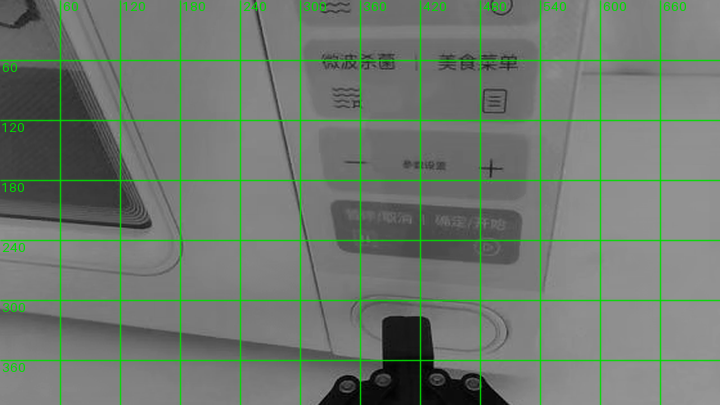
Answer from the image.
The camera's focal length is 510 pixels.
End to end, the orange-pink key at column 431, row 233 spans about 5.9cm.
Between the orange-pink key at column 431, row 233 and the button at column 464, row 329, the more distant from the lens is the button.
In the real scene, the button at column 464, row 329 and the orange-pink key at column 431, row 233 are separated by 4.9cm, point to point.
